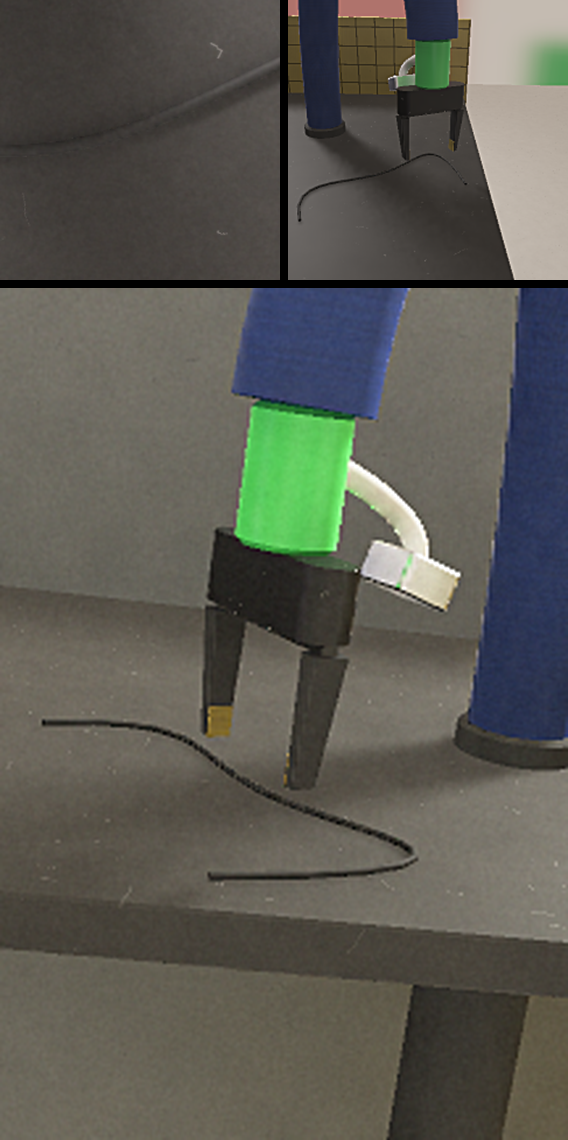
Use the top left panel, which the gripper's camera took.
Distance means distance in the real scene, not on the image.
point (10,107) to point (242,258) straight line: 10 cm
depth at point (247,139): 14 cm
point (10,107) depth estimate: 15 cm
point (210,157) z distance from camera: 14 cm
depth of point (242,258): 15 cm
